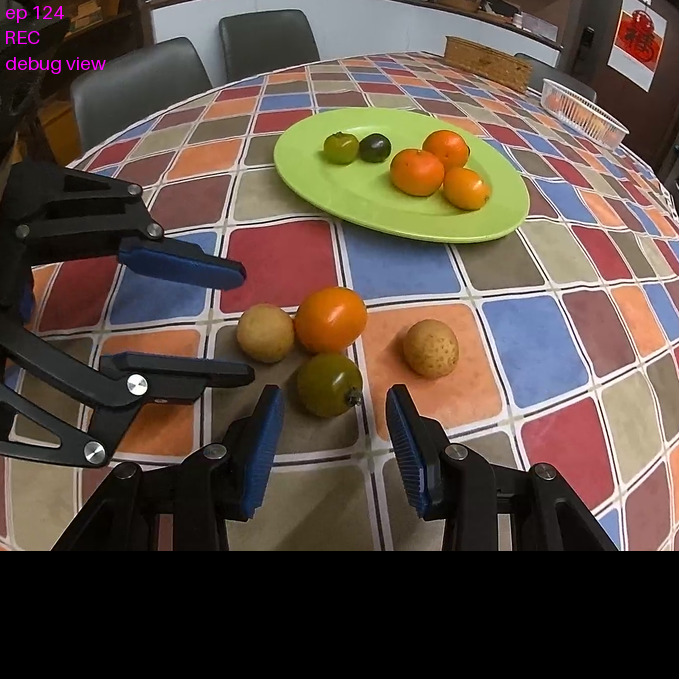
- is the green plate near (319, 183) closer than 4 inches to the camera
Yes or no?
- no
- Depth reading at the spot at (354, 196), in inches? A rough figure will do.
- about 8 inches
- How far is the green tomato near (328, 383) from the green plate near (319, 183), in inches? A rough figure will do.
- about 6 inches
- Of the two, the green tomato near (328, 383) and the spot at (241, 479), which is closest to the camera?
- the spot at (241, 479)
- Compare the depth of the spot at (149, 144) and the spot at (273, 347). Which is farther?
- the spot at (149, 144)
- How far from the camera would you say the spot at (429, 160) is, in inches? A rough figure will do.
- about 8 inches
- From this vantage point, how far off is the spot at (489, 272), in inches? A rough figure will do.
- about 8 inches
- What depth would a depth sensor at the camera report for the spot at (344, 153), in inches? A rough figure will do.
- about 10 inches
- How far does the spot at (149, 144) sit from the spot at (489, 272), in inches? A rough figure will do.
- about 15 inches
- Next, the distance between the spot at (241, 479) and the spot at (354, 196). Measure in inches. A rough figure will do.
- about 7 inches
